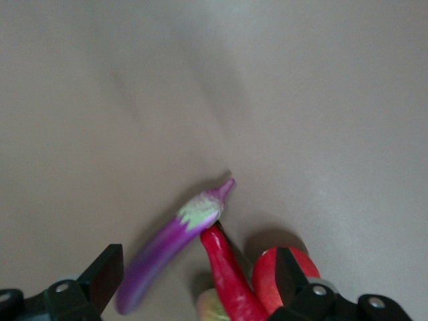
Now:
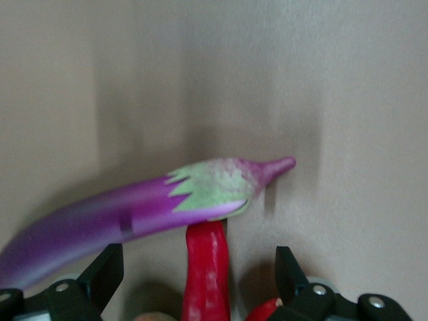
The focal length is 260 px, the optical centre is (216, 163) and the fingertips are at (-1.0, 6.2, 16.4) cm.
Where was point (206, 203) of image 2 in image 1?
[199, 221]
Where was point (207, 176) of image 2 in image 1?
[193, 207]
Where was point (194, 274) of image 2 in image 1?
[213, 260]
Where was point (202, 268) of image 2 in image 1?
[215, 255]
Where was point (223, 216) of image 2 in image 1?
[212, 222]
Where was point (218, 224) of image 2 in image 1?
[213, 227]
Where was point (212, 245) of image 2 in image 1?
[215, 240]
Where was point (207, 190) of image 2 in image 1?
[196, 214]
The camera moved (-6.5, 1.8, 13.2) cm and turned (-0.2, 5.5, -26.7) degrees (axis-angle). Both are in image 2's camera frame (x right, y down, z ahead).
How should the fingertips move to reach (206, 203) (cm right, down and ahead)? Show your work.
In image 1: (199, 221)
Lens distortion: small
Without the rotation = (199, 221) rotated by (0.2, -5.5, 26.7) degrees = (150, 201)
Shift in x = 150 − 206 = -56 px
Pixels from centre = 150 − 216 = -66 px
Depth = (focal length × move right − pixels from centre × move ahead) / shift = (260 × (-6.5) − (-66) × 13.2) / (-56) = (-1690 − (-871.2)) / (-56) = -818.8 / (-56) = 14.6 cm
Right of the camera = (x − centre x) × depth / focal length = (206 − 216) × 14.6 / 260 = -0.6 cm
Down from the camera = (y − centre y) × depth / focal length = (203 − 163) × 14.6 / 260 = 2.2 cm
Offset = (right, down, depth) − fingertips = (-0.6, 2.2, 14.6) − (-1.0, 6.2, 16.4) = (0.4, -4.0, -1.8) cm
Would the fingertips close on that exact spot? no
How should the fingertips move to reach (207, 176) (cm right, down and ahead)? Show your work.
In image 1: (193, 207)
Lens distortion: small
Without the rotation = (193, 207) rotated by (0.2, -5.5, 26.7) degrees = (151, 186)
Shift in x = 151 − 207 = -56 px
Pixels from centre = 151 − 216 = -65 px
Depth = (focal length × move right − pixels from centre × move ahead) / shift = (260 × (-6.5) − (-65) × 13.2) / (-56) = (-1690 − (-858)) / (-56) = -832 / (-56) = 14.9 cm
Right of the camera = (x − centre x) × depth / focal length = (207 − 216) × 14.9 / 260 = -0.5 cm
Down from the camera = (y − centre y) × depth / focal length = (176 − 163) × 14.9 / 260 = 0.7 cm
Offset = (right, down, depth) − fingertips = (-0.5, 0.7, 14.9) − (-1.0, 6.2, 16.4) = (0.5, -5.5, -1.5) cm
Would the fingertips close on that exact spot? no
